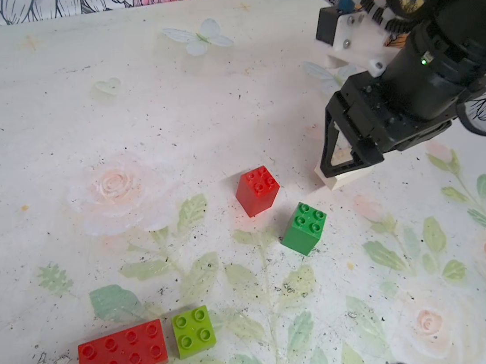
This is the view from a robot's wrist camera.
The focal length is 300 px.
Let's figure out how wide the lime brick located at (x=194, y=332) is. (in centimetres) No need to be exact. 3 cm.
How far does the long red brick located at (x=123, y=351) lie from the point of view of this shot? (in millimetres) 232 mm.
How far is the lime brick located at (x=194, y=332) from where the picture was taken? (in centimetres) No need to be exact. 25 cm.
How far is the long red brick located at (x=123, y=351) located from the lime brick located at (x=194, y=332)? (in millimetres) 56 mm.
